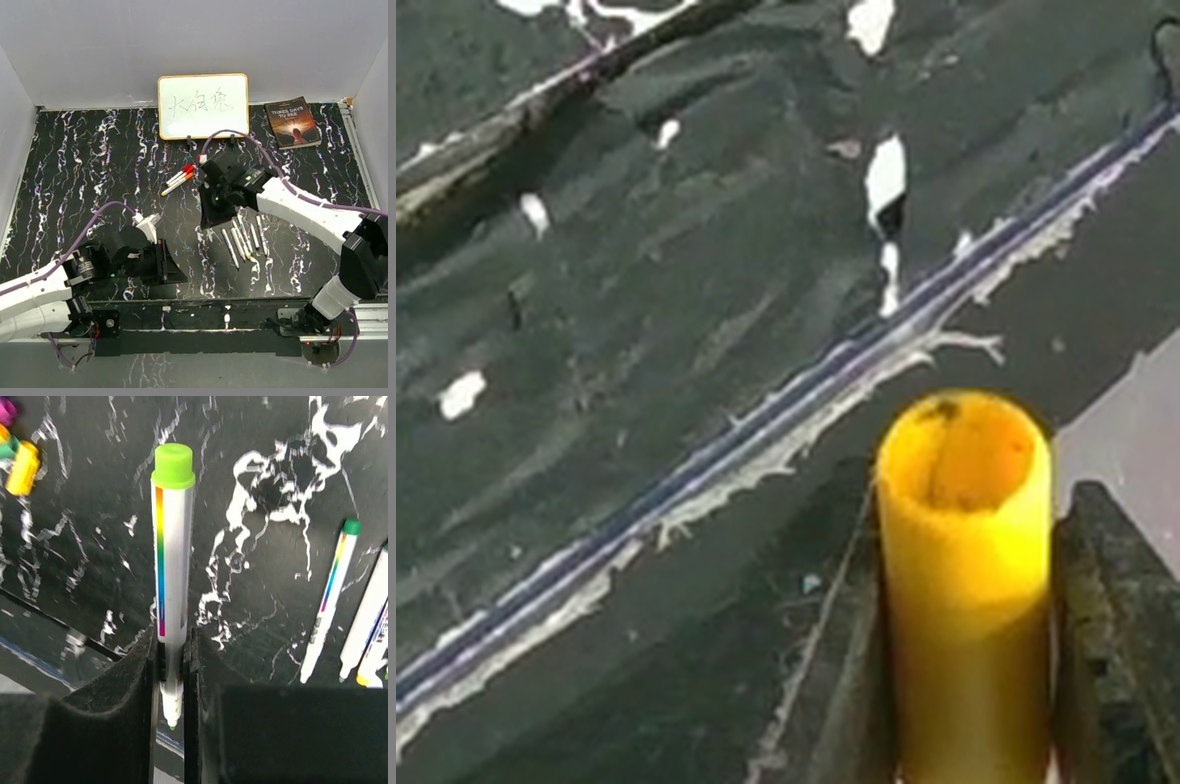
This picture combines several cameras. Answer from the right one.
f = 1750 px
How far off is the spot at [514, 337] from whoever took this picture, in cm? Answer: 27.2cm
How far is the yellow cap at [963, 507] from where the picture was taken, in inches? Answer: 4.7in
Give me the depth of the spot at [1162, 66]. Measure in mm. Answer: 363mm
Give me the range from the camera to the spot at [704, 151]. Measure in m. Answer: 0.286m
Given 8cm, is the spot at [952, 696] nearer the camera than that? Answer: nope
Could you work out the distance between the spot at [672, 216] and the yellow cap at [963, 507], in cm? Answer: 17.3cm
